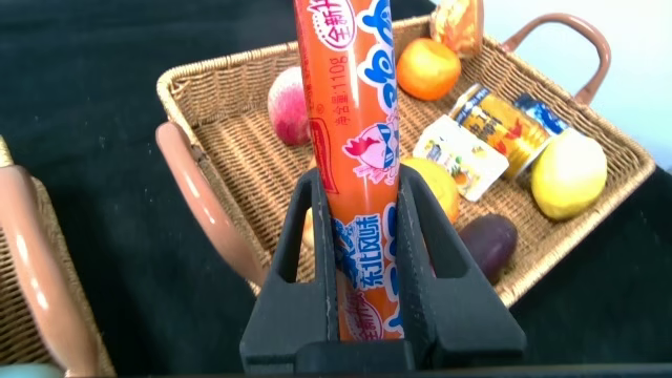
Prompt: Tell me whether pixel <167, 138> is closer to the camera than the long orange sausage stick at <352, 116>.
Response: no

Prompt: Which is nearer to the camera, would you say: pixel <24, 145> or pixel <338, 148>?
Response: pixel <338, 148>

Prompt: How far back from the lens is pixel <571, 329> (cm)? A rough figure will do.
Response: 28

